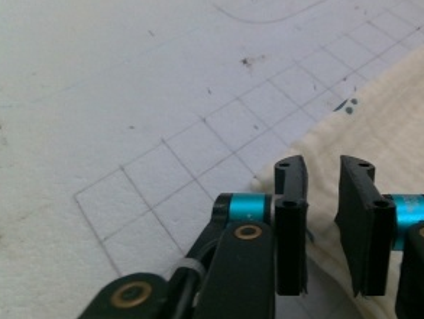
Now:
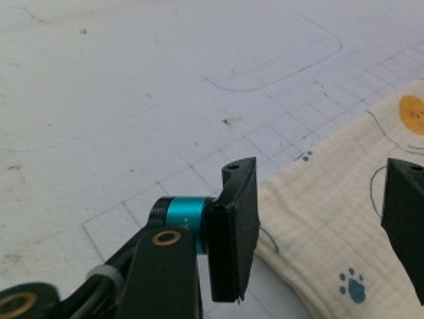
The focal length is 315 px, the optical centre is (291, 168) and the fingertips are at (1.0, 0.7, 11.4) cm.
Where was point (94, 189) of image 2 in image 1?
[88, 151]
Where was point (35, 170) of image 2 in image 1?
[18, 129]
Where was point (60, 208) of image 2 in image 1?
[47, 175]
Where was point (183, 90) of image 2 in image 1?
[191, 25]
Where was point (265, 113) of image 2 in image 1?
[294, 50]
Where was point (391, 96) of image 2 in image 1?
out of view
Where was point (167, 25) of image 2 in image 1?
out of view
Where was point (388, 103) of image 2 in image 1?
out of view
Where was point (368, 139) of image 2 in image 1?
out of view
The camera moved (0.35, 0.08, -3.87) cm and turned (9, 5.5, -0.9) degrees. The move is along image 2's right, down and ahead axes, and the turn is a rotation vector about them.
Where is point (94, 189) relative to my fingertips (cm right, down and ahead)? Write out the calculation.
Match in image 1: (88, 151)
Lens distortion: small
With the camera's turn undone = (88, 151) rotated by (-9, -5.5, 0.9) degrees = (41, 198)
Shift in x = 41 − 94 = -53 px
Pixels from centre = 41 − 291 = -250 px
Depth = (focal length × move right − pixels from centre × move ahead) ÷ shift = (315 × 0.35 − (-250) × (-3.87)) ÷ (-53) = (110.25 − 967.5) ÷ (-53) = -857.25 ÷ (-53) = 16.2 cm
Right of the camera = (x − centre x) × depth ÷ focal length = (94 − 291) × 16.2 ÷ 315 = -10.1 cm
Down from the camera = (y − centre y) × depth ÷ focal length = (189 − 168) × 16.2 ÷ 315 = 1.1 cm
From the fingertips = (right, down, depth) − fingertips = (-10.1, 1.1, 16.2) − (1.0, 0.7, 11.4) = (-11.1, 0.4, 4.8) cm
Would the fingertips close on that exact spot? no
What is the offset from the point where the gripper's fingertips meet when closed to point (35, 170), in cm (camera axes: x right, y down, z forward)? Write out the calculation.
Match in image 1: (18, 129)
Lens distortion: small
With the camera's turn undone = (18, 129) rotated by (-9, -5.5, 0.9) degrees = (-37, 172)
Shift in x = -37 − 35 = -72 px
Pixels from centre = -37 − 291 = -328 px
Depth = (focal length × move right − pixels from centre × move ahead) ÷ shift = (315 × 0.35 − (-328) × (-3.87)) ÷ (-72) = (110.25 − 1269.36) ÷ (-72) = -1159.11 ÷ (-72) = 16.1 cm
Right of the camera = (x − centre x) × depth ÷ focal length = (35 − 291) × 16.1 ÷ 315 = -13.1 cm
Down from the camera = (y − centre y) × depth ÷ focal length = (170 − 168) × 16.1 ÷ 315 = 0.1 cm
From the fingertips = (right, down, depth) − fingertips = (-13.1, 0.1, 16.1) − (1.0, 0.7, 11.4) = (-14.1, -0.6, 4.7) cm
Would the fingertips close on that exact spot? no
